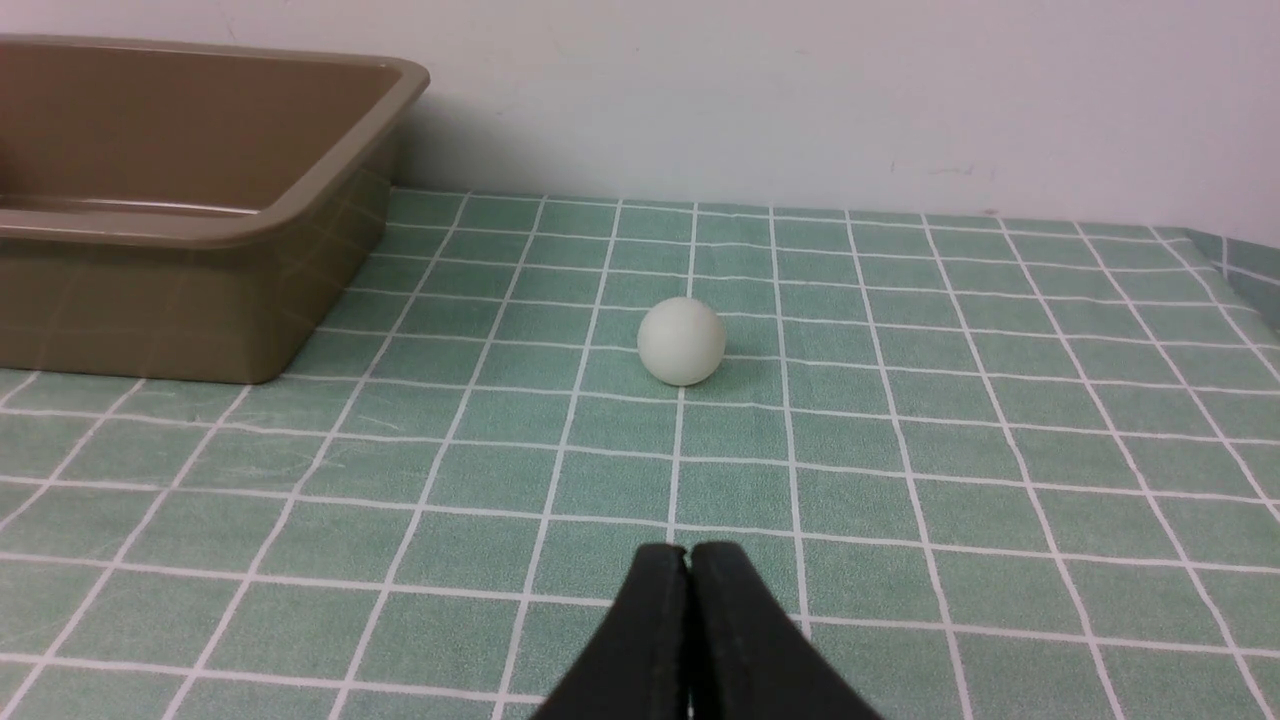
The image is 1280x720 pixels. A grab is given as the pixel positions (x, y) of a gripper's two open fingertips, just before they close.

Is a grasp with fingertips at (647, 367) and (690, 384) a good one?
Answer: No

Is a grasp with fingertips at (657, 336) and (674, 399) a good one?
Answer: Yes

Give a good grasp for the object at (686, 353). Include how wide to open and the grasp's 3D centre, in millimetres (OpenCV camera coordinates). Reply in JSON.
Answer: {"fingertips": [[608, 361], [750, 367]], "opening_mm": 66, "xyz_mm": [9, -6, 420]}

